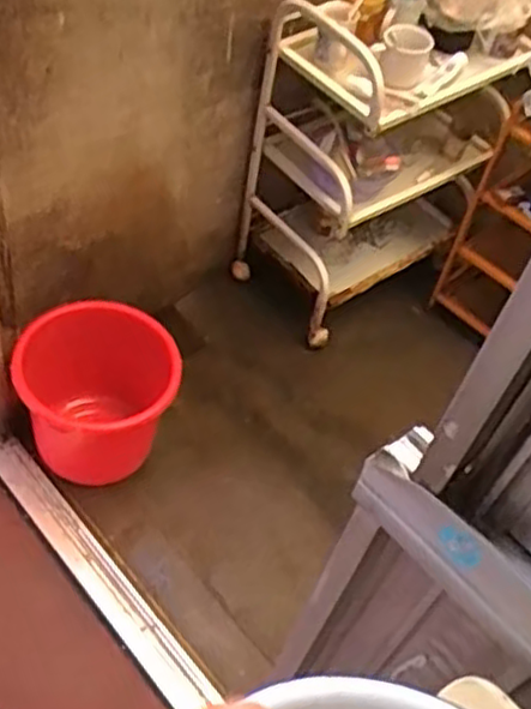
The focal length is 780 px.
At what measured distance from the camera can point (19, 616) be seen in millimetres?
1439

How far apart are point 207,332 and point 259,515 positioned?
562 mm

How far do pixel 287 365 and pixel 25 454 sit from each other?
2.401 ft

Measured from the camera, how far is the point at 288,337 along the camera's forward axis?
6.942 ft

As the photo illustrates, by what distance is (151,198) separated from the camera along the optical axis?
177.5 cm

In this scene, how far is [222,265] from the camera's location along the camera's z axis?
83.80 inches

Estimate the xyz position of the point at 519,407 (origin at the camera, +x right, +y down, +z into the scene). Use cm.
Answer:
(16.2, 3.4, 51.2)

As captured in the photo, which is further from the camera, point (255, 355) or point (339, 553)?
point (255, 355)

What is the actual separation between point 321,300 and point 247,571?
0.71 metres

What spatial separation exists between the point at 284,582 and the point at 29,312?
31.50 inches

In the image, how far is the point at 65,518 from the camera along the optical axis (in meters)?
1.59

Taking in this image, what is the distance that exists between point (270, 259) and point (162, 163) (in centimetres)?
47.9

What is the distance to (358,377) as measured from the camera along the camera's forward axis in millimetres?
2054

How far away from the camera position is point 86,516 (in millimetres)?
1629

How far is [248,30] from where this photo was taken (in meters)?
1.62

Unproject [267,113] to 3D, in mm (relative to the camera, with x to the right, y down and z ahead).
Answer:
(3, -561, 1836)

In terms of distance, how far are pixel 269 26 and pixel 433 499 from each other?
133.6 cm

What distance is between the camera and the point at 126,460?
1672 millimetres

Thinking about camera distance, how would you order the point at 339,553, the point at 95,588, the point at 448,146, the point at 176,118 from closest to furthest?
the point at 339,553 < the point at 95,588 < the point at 176,118 < the point at 448,146

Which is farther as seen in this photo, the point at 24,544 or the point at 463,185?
the point at 463,185

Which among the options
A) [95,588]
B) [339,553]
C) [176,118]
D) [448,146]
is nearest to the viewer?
[339,553]

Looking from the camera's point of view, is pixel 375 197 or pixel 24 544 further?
pixel 375 197

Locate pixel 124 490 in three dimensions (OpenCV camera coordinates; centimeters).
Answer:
(-31.2, 29.8, 168.6)
